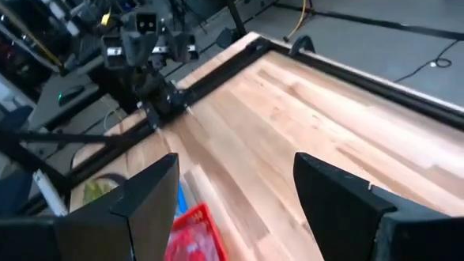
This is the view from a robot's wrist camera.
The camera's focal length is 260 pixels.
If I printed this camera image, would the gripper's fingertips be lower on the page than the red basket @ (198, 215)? no
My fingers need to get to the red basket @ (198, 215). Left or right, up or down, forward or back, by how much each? left 41mm; down 244mm; forward 248mm
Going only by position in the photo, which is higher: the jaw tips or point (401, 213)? the jaw tips
